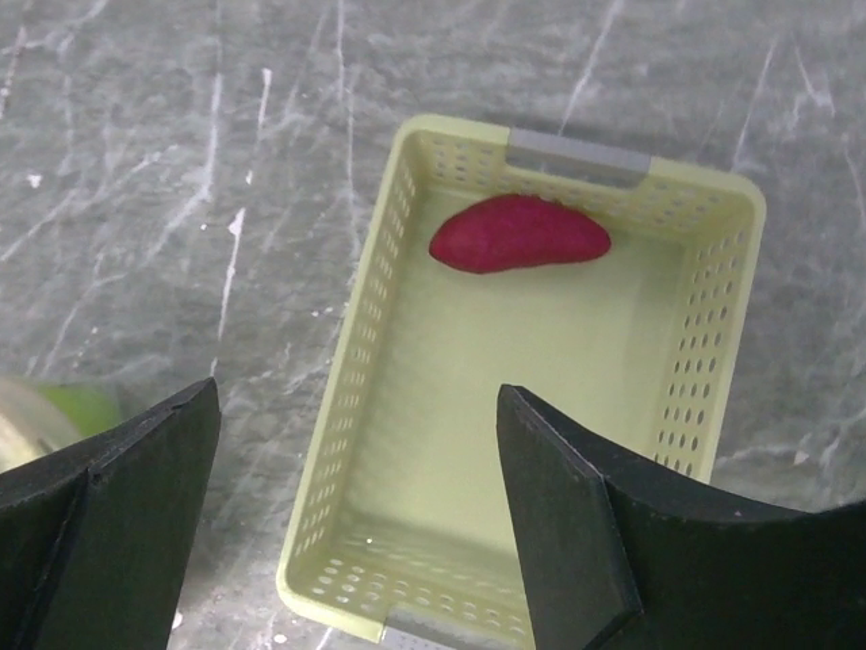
### Which way should I jog the tool to line it up with the food at (516,230), left or right? Reply in plain English.
Right.

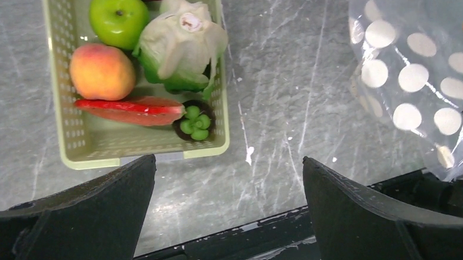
### Which way should I jog the tool to line it up with the green apple at (118,9), left or right? Reply in plain English.
Left.

